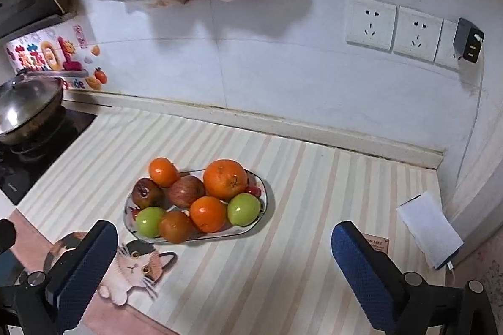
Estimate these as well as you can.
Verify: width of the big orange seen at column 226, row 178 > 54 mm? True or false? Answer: True
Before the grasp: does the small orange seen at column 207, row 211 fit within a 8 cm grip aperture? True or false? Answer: True
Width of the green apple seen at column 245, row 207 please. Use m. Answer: 0.05 m
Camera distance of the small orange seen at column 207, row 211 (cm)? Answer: 41 cm
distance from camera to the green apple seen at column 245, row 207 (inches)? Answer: 16 in
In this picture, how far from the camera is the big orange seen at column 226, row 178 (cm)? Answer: 44 cm
